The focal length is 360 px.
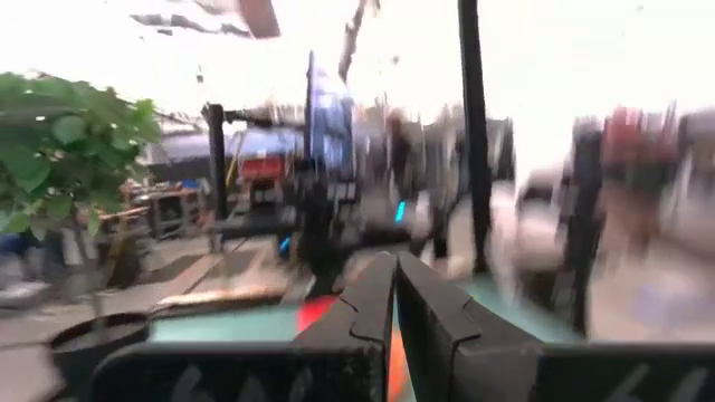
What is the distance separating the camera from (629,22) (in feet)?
6.99

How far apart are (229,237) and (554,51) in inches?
93.46

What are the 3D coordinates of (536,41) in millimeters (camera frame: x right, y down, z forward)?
(1192, -1103, 2430)

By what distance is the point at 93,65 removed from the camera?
12.642 ft

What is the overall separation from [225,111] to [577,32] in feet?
7.46

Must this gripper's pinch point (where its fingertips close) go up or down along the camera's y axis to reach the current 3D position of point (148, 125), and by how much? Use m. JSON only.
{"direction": "up", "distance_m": 0.117}

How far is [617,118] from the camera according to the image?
2088mm

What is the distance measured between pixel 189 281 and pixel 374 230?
12.704 feet

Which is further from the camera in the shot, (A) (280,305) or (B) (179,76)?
(B) (179,76)

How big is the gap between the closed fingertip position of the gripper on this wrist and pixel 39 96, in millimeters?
440

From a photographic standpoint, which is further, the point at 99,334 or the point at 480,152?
the point at 480,152

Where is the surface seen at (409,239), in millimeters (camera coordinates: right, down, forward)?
(164, 117, 1224)

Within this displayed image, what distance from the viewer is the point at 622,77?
2.18m

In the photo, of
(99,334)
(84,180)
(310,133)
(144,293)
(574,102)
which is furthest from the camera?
(144,293)

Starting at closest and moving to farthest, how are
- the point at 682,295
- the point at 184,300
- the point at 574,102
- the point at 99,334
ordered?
the point at 99,334, the point at 184,300, the point at 682,295, the point at 574,102

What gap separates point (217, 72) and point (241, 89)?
1.155 ft

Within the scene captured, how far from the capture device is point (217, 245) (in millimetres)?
1271

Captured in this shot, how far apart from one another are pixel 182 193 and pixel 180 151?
2.762 ft

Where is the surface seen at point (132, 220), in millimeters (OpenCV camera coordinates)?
(-3140, 218, 4940)

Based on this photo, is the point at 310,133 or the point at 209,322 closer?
the point at 209,322

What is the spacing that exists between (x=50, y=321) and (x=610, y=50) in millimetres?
5161

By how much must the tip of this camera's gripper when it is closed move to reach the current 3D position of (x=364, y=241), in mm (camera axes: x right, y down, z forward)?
(4, 107, 1130)

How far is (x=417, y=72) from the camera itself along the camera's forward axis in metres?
3.45

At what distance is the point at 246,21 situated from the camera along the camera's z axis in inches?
168.82

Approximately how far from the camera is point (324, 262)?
771 millimetres

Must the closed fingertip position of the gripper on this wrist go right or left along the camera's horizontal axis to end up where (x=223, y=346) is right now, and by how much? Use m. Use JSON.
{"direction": "left", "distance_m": 0.024}

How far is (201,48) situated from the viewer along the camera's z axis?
4263 millimetres
